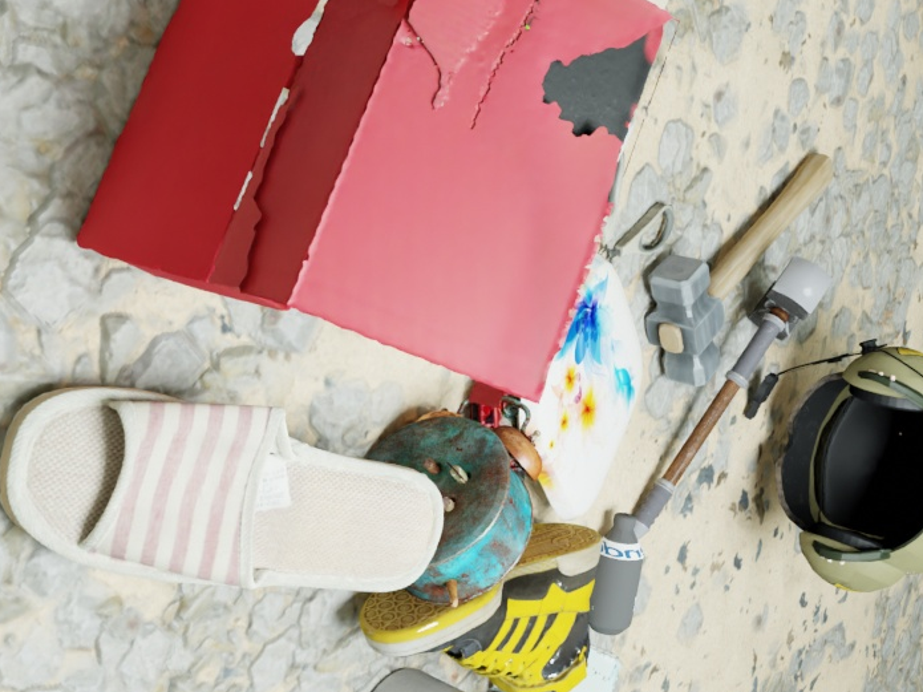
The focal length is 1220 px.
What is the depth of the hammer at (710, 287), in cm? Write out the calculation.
Edge pixels: (812, 152), (677, 381)
True span across the line of sight ≈ 26.0 cm
Span in the image = √((812 − 677)² + (381 − 152)²) = 266 px
Distance = focal length × true span ÷ span in the image = 1220 × 26.0 ÷ 266 = 119.2 cm
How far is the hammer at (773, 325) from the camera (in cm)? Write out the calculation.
Edge pixels: (818, 266), (631, 516)
True span across the line of sight ≈ 30.1 cm
Span in the image = √((818 − 631)² + (516 − 266)²) = 312 px
Distance = focal length × true span ÷ span in the image = 1220 × 30.1 ÷ 312 = 117.7 cm
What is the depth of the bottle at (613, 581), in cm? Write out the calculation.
Edge pixels: (628, 514), (607, 635)
True span across the line of sight ≈ 11.3 cm
Span in the image = √((628 − 607)² + (635 − 514)²) = 123 px
Distance = focal length × true span ÷ span in the image = 1220 × 11.3 ÷ 123 = 112.1 cm
